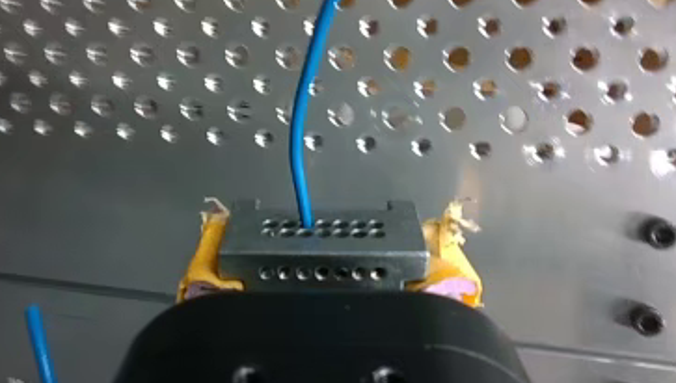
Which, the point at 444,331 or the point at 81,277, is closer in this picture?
the point at 444,331

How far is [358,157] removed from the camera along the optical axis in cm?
20.8

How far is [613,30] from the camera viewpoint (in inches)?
7.15

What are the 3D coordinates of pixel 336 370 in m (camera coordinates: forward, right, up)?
(0.074, 0.000, -0.024)

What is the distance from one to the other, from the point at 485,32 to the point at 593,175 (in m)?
0.060

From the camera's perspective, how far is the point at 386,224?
0.124 metres

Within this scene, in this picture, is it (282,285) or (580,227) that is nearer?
(282,285)

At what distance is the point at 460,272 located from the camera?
123 mm

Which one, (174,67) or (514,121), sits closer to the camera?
(514,121)

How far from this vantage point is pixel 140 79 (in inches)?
8.70

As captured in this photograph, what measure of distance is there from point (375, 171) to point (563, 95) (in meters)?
0.068

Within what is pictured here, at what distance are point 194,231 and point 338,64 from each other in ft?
0.296

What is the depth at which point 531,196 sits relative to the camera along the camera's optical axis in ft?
0.645

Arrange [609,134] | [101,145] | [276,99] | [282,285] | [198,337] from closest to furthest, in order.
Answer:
1. [198,337]
2. [282,285]
3. [609,134]
4. [276,99]
5. [101,145]

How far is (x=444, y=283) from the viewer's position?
0.393ft

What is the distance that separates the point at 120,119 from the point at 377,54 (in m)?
0.108

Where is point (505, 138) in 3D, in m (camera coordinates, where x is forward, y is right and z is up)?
(0.195, 0.058, 0.018)

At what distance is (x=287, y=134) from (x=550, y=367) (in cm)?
13.0

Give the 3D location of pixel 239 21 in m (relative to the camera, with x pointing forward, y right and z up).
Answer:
(0.207, -0.037, 0.063)

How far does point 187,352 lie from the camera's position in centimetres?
7.6

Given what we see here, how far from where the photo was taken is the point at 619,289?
0.196 m

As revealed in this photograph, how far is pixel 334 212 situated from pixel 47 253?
0.584ft

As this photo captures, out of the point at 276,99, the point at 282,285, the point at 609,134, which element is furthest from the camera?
the point at 276,99
